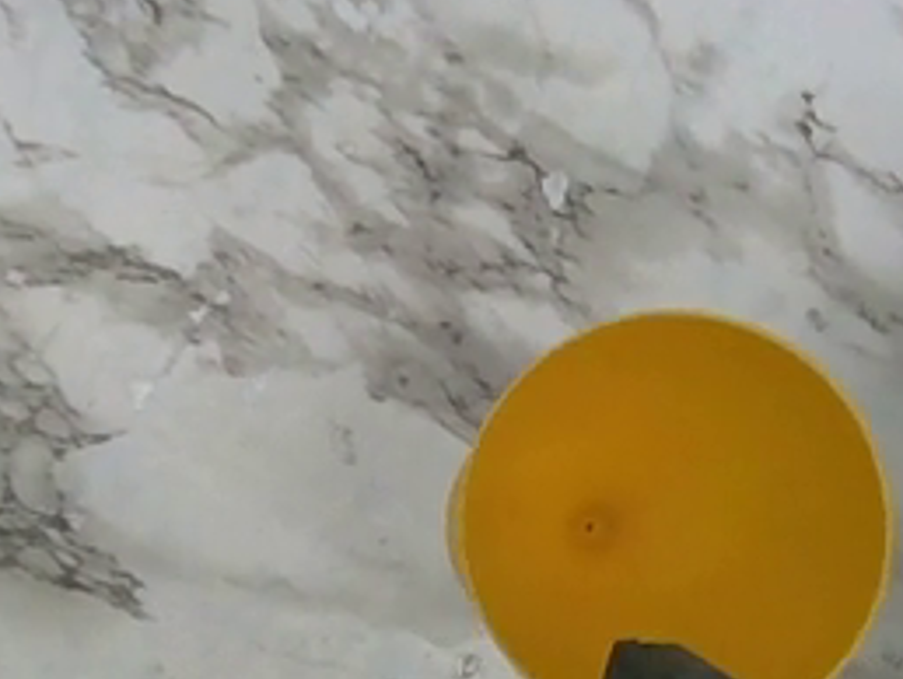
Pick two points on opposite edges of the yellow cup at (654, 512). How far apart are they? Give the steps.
Real size ~ 8.5 cm
Edge pixels: (448, 523), (888, 501)
Size in the image = sqrt((888 - 448)**2 + (523 - 501)**2) = 441 px
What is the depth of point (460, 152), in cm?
43.4
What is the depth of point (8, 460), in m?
0.44
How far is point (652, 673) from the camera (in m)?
0.13
